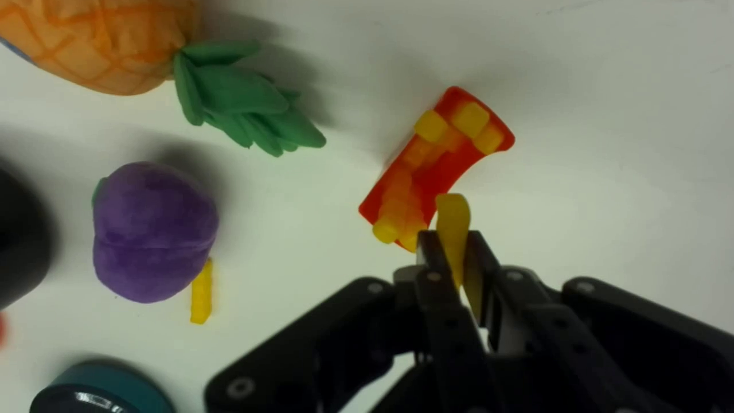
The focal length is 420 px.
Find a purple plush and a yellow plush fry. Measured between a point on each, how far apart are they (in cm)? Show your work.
Purple plush: pixel (153, 229), depth ≈ 22.6 cm
Yellow plush fry: pixel (454, 215), depth ≈ 16.2 cm
Gap across the image ≈ 14.9 cm
Depth gap = 22.6 - 16.2 = 6.4 cm
Straight-line distance = √(gap across the image² + depth gap²) = √(14.9² + 6.4²) = 16.2 cm
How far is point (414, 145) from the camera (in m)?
0.197
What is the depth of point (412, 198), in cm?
20.3
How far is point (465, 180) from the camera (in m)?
0.255
